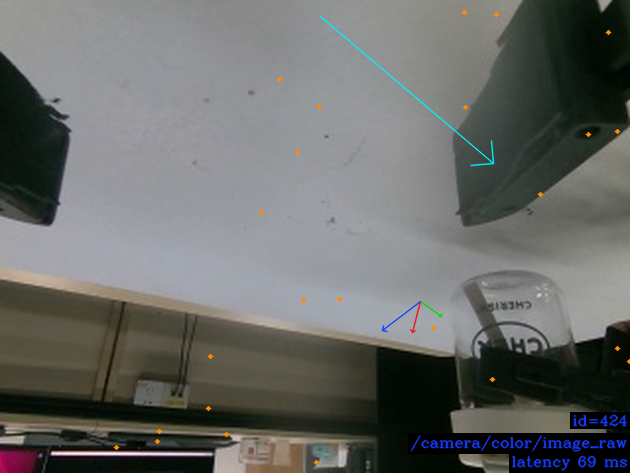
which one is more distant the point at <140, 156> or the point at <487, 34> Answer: the point at <140, 156>
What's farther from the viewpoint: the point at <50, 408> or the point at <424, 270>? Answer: the point at <50, 408>
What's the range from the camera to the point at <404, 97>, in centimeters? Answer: around 20.0cm
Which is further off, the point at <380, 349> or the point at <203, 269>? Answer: the point at <380, 349>
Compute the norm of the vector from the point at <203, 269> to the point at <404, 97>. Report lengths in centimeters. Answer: around 24.1cm
